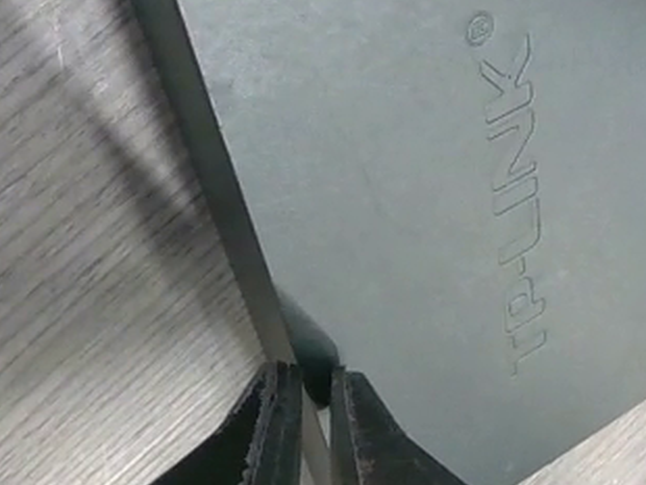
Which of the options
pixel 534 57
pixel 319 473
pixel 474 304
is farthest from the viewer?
pixel 319 473

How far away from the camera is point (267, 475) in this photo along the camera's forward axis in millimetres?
90

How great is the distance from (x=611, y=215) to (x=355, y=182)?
66mm

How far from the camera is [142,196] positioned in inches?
5.56

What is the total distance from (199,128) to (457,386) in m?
0.079

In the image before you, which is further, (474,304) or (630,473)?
(630,473)

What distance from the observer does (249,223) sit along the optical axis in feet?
0.421

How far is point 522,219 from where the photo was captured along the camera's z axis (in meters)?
0.155

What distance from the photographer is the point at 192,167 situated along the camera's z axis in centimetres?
14.4

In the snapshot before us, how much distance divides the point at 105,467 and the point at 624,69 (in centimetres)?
12.7

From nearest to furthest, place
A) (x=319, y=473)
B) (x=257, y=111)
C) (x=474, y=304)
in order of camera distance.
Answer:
(x=257, y=111) < (x=474, y=304) < (x=319, y=473)

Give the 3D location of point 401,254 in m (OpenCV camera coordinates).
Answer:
(0.014, 0.002, 0.144)

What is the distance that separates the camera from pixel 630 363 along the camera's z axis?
19.8 cm

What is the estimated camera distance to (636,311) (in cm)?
18.9

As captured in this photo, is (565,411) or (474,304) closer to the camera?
(474,304)

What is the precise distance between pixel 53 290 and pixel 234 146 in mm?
46

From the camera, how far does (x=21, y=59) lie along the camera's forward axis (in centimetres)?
12.0

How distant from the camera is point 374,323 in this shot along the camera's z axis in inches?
5.84

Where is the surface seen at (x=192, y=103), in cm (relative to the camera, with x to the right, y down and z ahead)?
(-1.9, -2.1, 12.3)

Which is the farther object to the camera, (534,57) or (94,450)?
(94,450)

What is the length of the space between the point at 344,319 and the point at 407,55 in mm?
47

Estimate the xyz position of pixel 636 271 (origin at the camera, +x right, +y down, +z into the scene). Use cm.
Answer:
(7.0, 0.7, 18.2)

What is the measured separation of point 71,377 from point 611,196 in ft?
0.365
